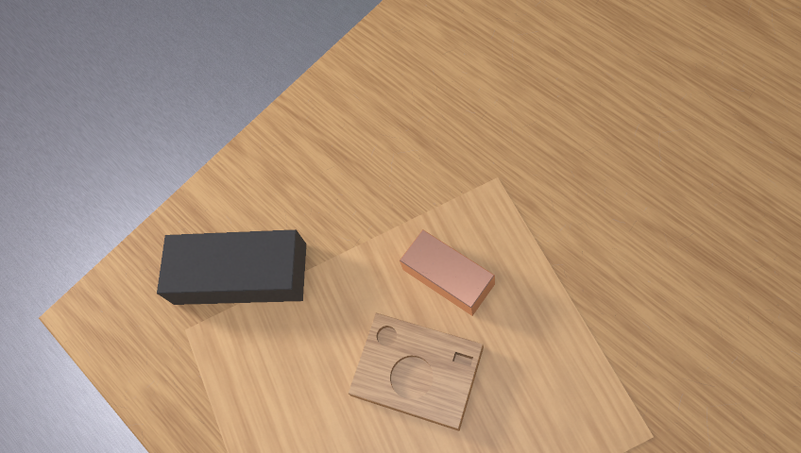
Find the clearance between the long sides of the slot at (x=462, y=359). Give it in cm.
1
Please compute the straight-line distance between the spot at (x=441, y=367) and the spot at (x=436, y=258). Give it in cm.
10
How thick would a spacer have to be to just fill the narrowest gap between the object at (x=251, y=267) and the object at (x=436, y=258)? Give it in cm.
10
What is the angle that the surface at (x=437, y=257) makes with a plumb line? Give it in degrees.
90
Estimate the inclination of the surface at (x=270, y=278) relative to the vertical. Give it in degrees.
90
